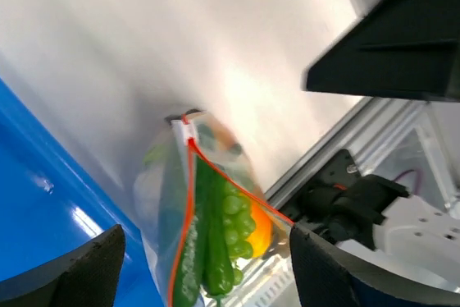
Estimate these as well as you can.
- Along the tool's pointing axis, how far past the tip is the bag at 216,240?
- 3.1 in
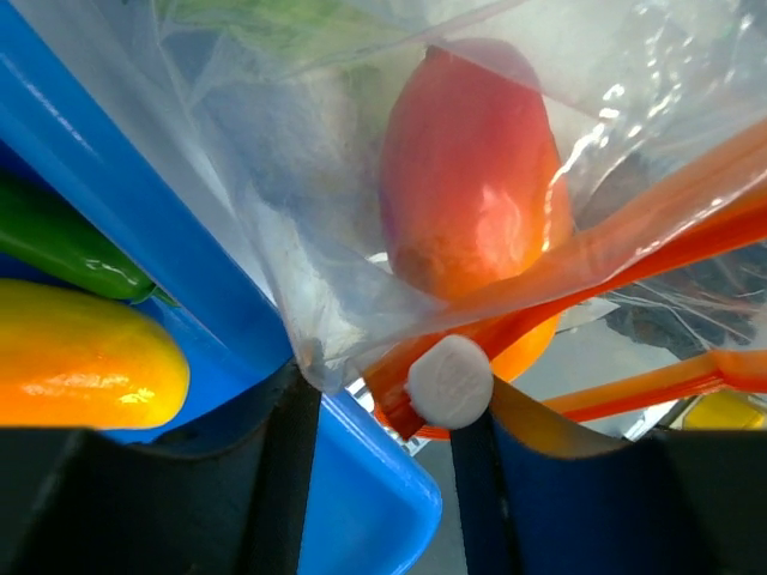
- Along the tool's pointing axis, how far past the tip is the green pepper at 46,234?
- 1.9 in
